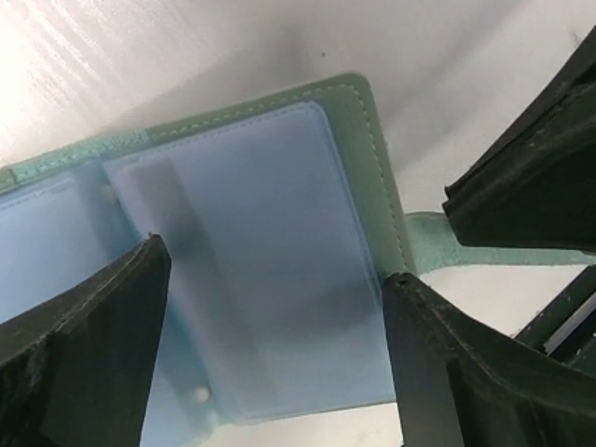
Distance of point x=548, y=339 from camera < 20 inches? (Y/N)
Y
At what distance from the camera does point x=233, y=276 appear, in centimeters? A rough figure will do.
15 centimeters
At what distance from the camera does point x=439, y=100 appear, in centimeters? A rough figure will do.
19 centimeters
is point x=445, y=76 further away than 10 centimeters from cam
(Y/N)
Y
